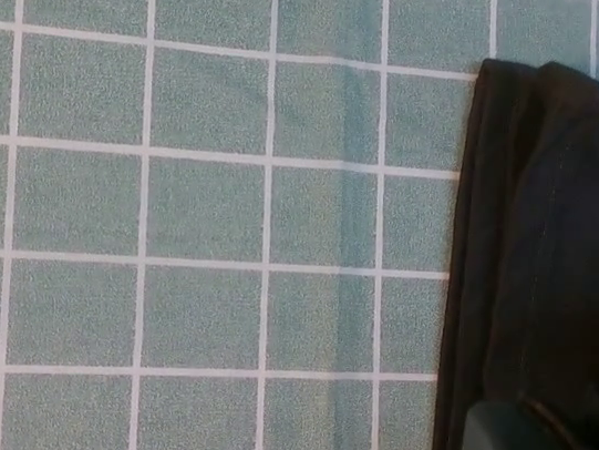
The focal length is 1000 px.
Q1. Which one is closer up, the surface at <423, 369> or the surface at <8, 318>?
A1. surface at <8, 318>

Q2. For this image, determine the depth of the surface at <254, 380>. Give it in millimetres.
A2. 369

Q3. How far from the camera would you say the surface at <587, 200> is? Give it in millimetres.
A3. 420

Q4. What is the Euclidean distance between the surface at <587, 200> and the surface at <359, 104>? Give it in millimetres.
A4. 103

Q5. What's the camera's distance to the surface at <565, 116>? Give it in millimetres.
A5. 417

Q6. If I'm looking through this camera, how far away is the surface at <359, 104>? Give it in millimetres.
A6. 391

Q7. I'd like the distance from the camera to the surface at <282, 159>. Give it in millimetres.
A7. 377

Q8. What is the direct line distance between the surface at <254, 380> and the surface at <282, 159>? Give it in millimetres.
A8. 83

